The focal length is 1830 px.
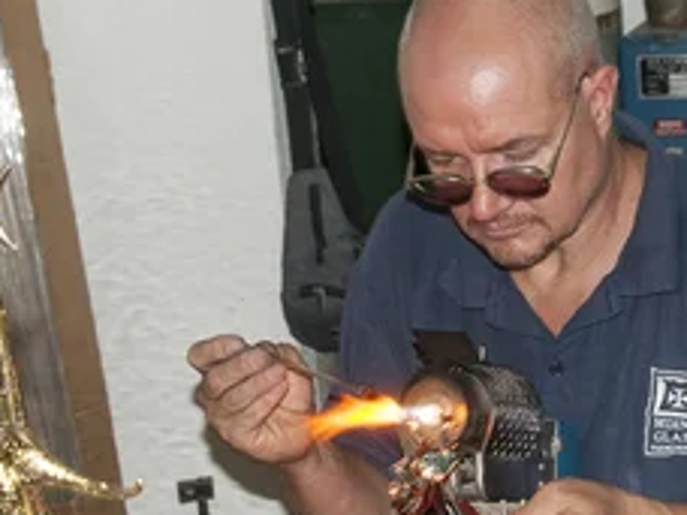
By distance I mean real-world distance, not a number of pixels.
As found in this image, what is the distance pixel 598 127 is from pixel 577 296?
0.26 metres

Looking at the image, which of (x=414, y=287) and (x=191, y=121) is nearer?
(x=414, y=287)

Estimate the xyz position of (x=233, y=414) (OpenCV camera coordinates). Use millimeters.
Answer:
(-142, 203, 2385)

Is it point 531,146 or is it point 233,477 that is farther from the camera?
point 233,477

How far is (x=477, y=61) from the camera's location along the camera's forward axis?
2.33 meters

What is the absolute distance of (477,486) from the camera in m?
2.10

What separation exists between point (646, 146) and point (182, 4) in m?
1.40

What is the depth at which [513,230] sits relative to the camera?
7.89 ft

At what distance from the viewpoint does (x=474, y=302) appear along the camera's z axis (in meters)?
2.63

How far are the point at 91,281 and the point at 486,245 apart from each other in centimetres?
162

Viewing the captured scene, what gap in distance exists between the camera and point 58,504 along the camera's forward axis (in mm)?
3729

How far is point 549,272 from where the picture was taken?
2616 mm

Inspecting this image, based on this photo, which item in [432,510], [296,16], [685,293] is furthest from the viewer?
[296,16]

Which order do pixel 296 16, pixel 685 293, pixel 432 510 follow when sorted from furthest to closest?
pixel 296 16
pixel 685 293
pixel 432 510

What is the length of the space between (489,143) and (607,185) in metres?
0.28

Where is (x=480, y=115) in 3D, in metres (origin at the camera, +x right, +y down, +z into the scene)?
(0.18, -0.18, 2.33)

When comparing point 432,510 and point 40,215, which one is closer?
point 432,510

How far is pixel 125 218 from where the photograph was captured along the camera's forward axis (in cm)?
388

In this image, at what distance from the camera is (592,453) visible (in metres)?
2.51

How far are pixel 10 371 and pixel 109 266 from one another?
2.65m

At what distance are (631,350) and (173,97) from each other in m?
1.58

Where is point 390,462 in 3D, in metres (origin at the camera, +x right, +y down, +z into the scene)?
(0.07, 0.30, 2.70)

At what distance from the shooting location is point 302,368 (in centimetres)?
238
